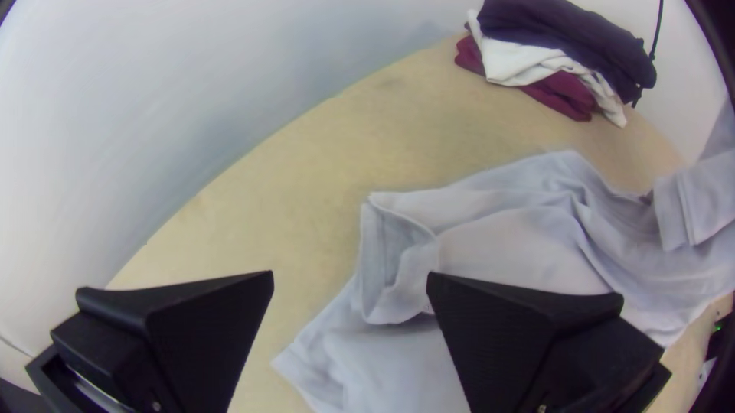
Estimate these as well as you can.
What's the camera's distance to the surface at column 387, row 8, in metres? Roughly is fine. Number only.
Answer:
0.40
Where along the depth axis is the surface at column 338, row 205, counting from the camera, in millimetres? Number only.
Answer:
241
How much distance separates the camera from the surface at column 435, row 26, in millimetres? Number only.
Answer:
492
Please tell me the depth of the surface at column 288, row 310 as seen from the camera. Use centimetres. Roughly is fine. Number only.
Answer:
20
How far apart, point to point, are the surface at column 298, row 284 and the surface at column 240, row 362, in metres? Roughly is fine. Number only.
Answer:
0.14
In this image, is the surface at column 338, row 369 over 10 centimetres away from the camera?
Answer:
yes
